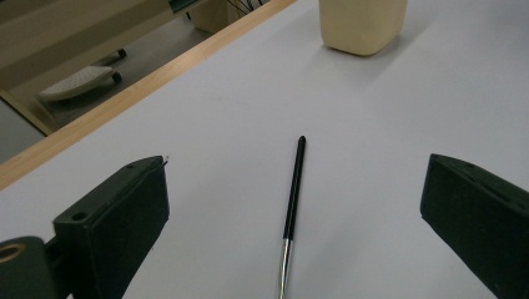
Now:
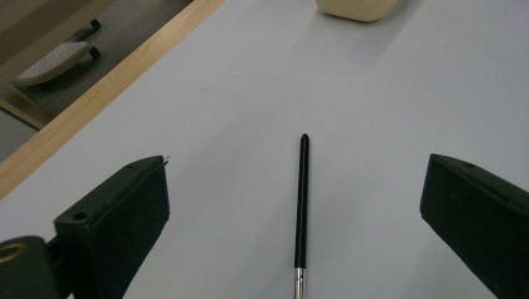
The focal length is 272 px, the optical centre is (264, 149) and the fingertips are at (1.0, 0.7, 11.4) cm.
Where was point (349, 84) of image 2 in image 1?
[345, 101]
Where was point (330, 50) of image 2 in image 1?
[330, 75]
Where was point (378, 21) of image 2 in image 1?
[373, 56]
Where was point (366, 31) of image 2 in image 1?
[362, 63]
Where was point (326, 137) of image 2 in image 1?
[322, 140]
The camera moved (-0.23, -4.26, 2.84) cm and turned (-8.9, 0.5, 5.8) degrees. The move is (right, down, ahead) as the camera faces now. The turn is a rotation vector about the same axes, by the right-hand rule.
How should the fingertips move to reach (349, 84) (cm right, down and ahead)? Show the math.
Match in image 1: (345, 101)
Lens distortion: small
Without the rotation = (345, 101) rotated by (8.9, -0.5, -5.8) degrees = (338, 48)
Shift in y = 48 − 84 = -36 px
Pixels from centre = 48 − 149 = -101 px
Depth = (focal length × move down − pixels from centre × move ahead) / shift = (272 × (-4.26) − (-101) × 2.84) / (-36) = (-1158.72 − (-286.84)) / (-36) = -871.88 / (-36) = 24.2 cm
Right of the camera = (x − centre x) × depth / focal length = (349 − 264) × 24.2 / 272 = 7.6 cm
Down from the camera = (y − centre y) × depth / focal length = (84 − 149) × 24.2 / 272 = -5.8 cm
From the fingertips = (right, down, depth) − fingertips = (7.6, -5.8, 24.2) − (1.0, 0.7, 11.4) = (6.6, -6.5, 12.8) cm
Between the fingers? no
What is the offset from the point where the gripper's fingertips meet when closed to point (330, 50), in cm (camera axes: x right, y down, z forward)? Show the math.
Match in image 1: (330, 75)
Lens distortion: small
Without the rotation = (330, 75) rotated by (8.9, -0.5, -5.8) degrees = (321, 21)
Shift in y = 21 − 50 = -29 px
Pixels from centre = 21 − 149 = -128 px
Depth = (focal length × move down − pixels from centre × move ahead) / shift = (272 × (-4.26) − (-128) × 2.84) / (-29) = (-1158.72 − (-363.52)) / (-29) = -795.2 / (-29) = 27.4 cm
Right of the camera = (x − centre x) × depth / focal length = (330 − 264) × 27.4 / 272 = 6.6 cm
Down from the camera = (y − centre y) × depth / focal length = (50 − 149) × 27.4 / 272 = -10.0 cm
From the fingertips = (right, down, depth) − fingertips = (6.6, -10.0, 27.4) − (1.0, 0.7, 11.4) = (5.6, -10.7, 16.0) cm
Between the fingers? no
